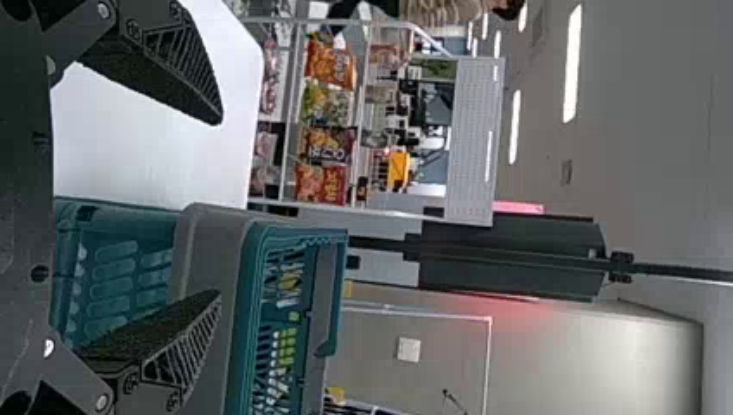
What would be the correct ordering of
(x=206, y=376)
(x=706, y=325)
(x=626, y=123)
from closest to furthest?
(x=206, y=376) < (x=706, y=325) < (x=626, y=123)

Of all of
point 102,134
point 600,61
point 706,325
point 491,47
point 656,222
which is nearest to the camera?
point 102,134

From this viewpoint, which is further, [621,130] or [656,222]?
[621,130]

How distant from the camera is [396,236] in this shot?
2.278m

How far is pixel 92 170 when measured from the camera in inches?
15.81

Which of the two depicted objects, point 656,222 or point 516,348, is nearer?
point 516,348

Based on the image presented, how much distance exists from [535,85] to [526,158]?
1063mm

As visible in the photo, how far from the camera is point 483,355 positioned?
2.140 meters

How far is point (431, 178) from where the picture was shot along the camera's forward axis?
5.502 metres

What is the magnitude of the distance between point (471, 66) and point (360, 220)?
1.118 meters

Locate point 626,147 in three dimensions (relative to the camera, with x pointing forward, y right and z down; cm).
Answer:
(291.7, 204.4, -45.8)

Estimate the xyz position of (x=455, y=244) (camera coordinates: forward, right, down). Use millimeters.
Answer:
(1480, 351, 153)

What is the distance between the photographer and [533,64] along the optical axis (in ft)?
17.931

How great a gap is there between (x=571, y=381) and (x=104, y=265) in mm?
2415

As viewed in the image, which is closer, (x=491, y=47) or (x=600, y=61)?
(x=600, y=61)

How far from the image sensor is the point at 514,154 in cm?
574.1

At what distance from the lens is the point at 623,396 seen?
6.606 ft

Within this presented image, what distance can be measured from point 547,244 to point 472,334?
0.920 m

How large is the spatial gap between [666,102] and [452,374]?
2338mm

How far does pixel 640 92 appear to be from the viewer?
2863 mm

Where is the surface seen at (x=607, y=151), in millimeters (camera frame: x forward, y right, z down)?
(3183, 2065, -469)

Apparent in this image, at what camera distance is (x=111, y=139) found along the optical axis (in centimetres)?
42.4

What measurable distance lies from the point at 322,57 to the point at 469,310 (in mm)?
1579
